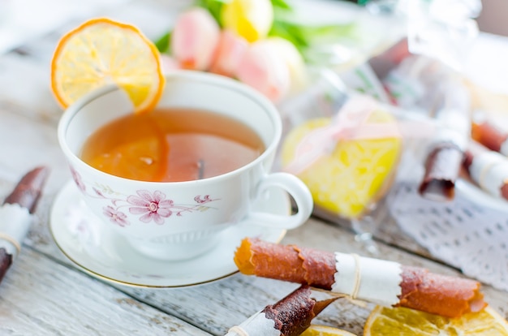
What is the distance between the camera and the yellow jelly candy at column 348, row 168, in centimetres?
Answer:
43 cm
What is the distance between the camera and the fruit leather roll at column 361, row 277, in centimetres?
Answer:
35 cm
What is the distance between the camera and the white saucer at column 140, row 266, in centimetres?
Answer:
37 cm
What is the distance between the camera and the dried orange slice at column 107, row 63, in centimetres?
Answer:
39 cm
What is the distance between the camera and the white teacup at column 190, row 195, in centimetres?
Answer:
34 cm
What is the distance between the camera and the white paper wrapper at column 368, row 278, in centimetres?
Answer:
35 cm
